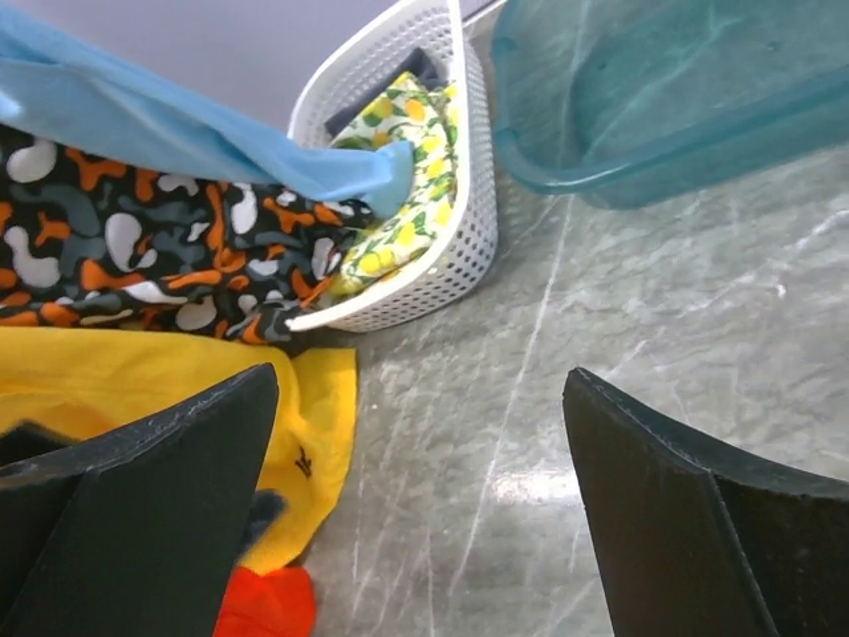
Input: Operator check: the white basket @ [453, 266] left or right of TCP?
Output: right
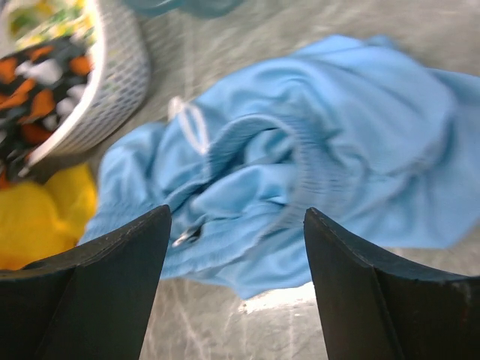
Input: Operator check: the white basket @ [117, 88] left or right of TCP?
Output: left
